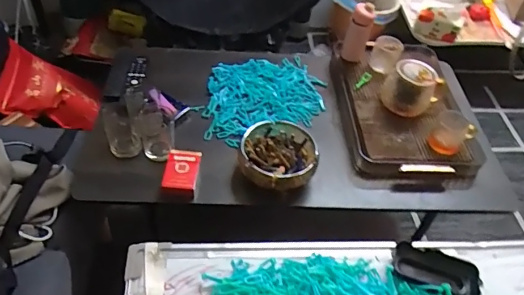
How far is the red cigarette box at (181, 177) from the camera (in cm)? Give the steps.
Edge pixels: (184, 150), (177, 196)
Actual span ≈ 8.2 cm
Span in the image = √((184 − 177)² + (196 − 150)²) = 47 px
Focal length ≈ 450 px
Distance = focal length × actual span ÷ span in the image = 450 × 8.2 ÷ 47 = 78.5 cm
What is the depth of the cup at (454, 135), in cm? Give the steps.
Edge pixels: (464, 116), (432, 150)
Actual span ≈ 8.8 cm
Span in the image = √((464 − 432)² + (150 − 116)²) = 47 px
Distance = focal length × actual span ÷ span in the image = 450 × 8.8 ÷ 47 = 84.3 cm
